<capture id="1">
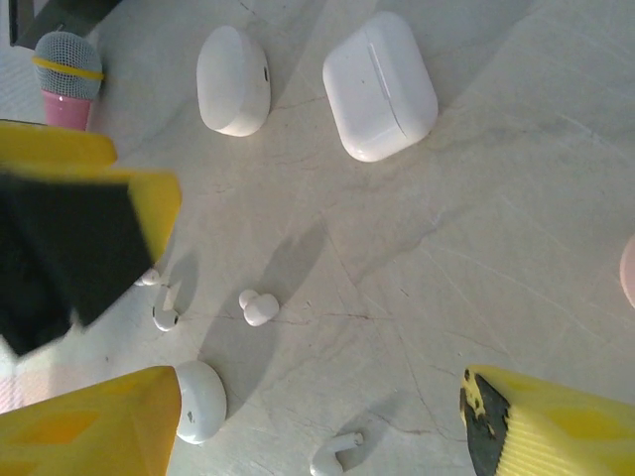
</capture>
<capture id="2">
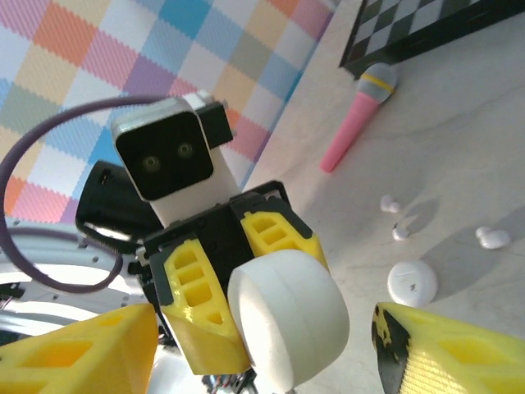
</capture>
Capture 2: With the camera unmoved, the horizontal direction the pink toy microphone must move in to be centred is left.
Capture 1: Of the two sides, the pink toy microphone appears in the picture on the left.
